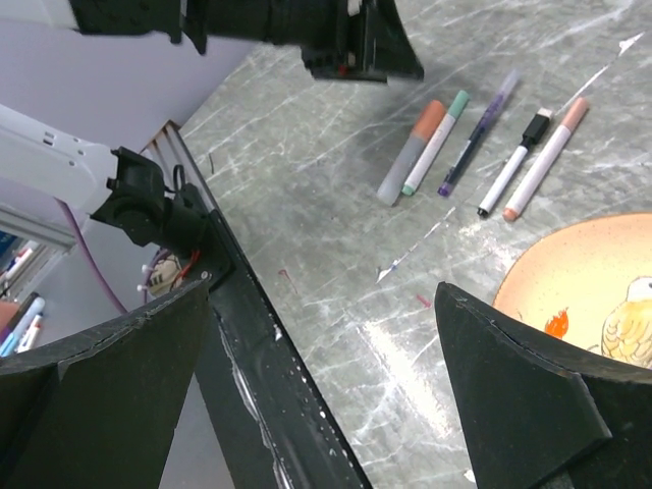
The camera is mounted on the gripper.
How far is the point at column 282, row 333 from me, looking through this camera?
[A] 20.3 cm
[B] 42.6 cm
[B] 42.6 cm

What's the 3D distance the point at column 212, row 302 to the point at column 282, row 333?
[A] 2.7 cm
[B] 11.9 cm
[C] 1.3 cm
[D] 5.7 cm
[B] 11.9 cm

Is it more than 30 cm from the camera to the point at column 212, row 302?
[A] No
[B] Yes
[B] Yes

